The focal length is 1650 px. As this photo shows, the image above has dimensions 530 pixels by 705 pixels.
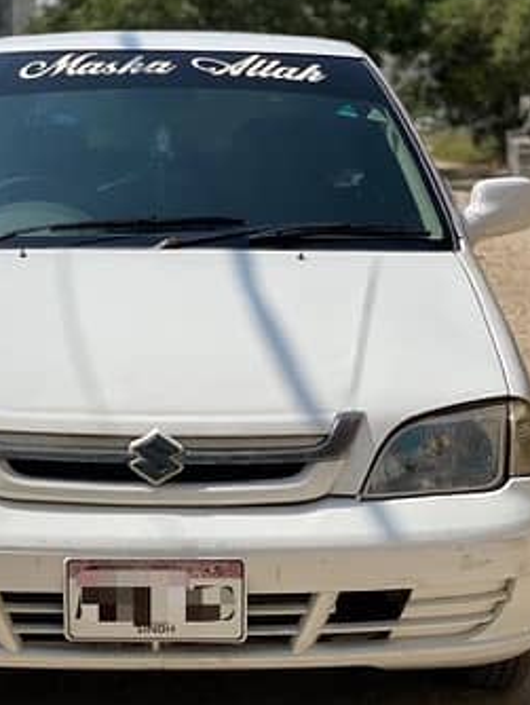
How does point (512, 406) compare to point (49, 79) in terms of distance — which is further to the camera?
point (49, 79)

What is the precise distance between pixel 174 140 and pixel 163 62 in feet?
1.45

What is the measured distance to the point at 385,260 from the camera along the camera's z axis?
4255mm

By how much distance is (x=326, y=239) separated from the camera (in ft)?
14.4

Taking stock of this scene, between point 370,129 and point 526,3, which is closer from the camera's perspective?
point 370,129

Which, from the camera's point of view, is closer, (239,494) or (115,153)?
(239,494)

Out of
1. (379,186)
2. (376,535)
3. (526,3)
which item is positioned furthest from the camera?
(526,3)

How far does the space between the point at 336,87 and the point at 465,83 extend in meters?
40.1

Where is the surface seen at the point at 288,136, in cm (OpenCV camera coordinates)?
(7, -63, 488)

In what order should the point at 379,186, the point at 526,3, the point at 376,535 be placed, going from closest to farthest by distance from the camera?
1. the point at 376,535
2. the point at 379,186
3. the point at 526,3

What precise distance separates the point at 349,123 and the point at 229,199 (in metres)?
0.57

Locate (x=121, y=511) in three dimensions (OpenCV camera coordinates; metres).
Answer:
(-0.30, 0.33, 3.41)

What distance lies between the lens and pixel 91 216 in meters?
4.52

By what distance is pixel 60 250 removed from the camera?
14.0 feet

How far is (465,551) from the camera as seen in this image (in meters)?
3.46

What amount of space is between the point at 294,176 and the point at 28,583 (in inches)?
70.3

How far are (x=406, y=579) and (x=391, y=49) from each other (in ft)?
127

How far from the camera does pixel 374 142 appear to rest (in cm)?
490

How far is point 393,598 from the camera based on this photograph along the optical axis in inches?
138

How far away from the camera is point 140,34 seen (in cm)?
548

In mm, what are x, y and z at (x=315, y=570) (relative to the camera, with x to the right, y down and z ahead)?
(104, 448, 3369)

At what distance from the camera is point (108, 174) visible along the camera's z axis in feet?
15.4

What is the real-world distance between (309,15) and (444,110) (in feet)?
44.4
